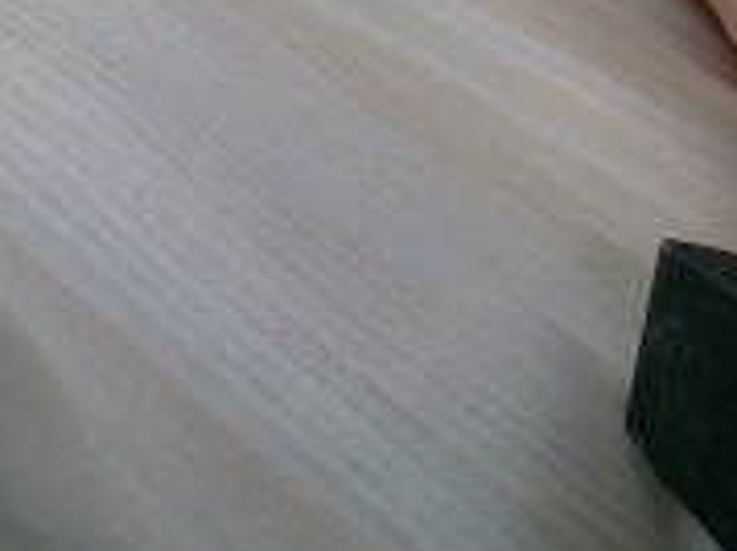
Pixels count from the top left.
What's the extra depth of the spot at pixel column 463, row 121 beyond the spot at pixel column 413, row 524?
approx. 2.4 cm
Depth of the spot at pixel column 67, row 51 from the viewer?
approx. 11.9 cm
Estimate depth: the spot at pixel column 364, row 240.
approx. 11.4 cm
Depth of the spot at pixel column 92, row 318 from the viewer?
approx. 10.3 cm
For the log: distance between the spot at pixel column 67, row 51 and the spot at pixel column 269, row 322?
approx. 4.9 cm
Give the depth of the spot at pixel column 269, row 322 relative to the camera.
approx. 10.7 cm
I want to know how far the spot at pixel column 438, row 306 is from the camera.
approx. 11.3 cm
